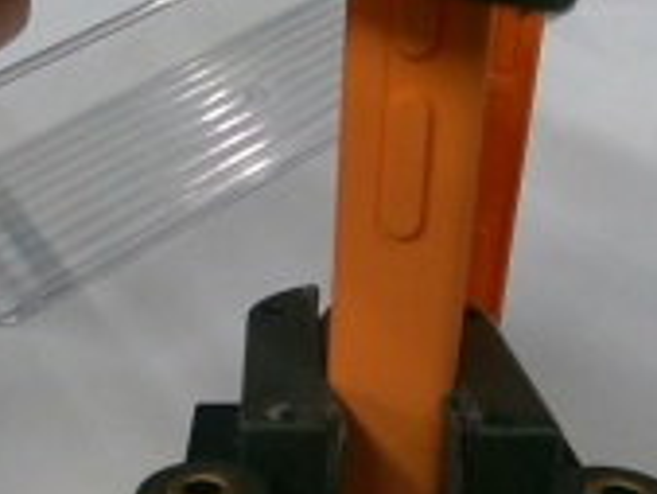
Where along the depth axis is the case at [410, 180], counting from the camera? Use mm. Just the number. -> 73
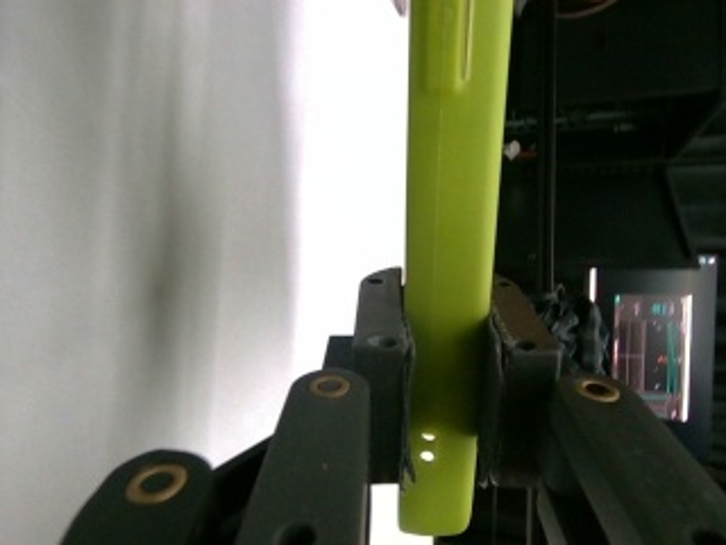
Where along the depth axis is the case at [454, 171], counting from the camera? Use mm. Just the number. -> 77
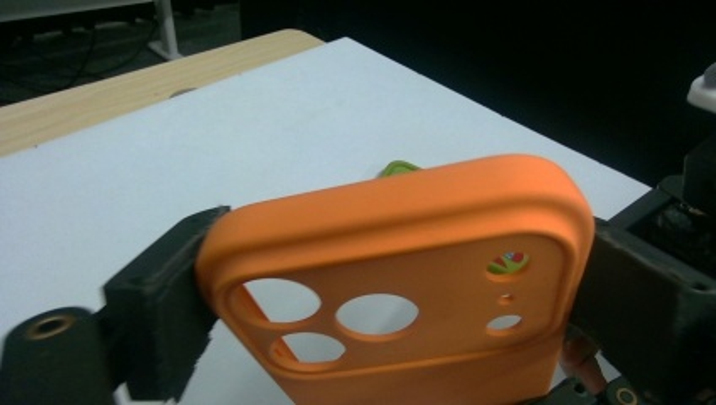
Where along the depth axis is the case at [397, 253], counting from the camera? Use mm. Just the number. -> 64
